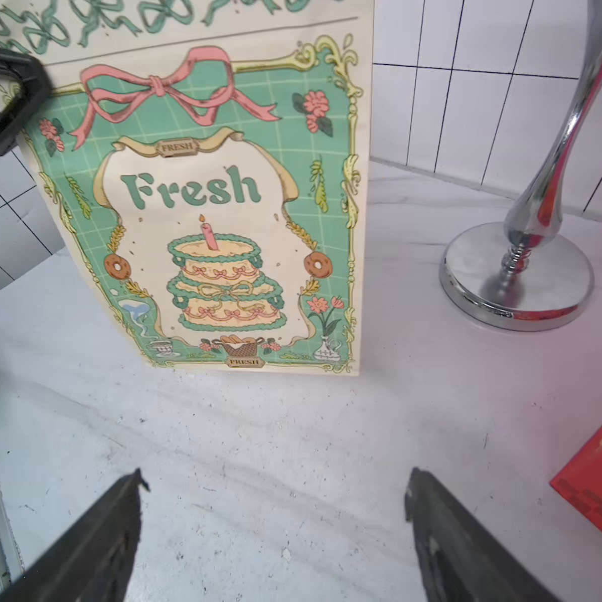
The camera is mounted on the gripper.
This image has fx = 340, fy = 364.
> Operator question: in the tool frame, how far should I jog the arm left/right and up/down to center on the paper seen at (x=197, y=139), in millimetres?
It's 46 millimetres to the left and 79 millimetres up.
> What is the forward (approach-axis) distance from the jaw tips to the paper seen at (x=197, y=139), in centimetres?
Something like 15.2 centimetres.
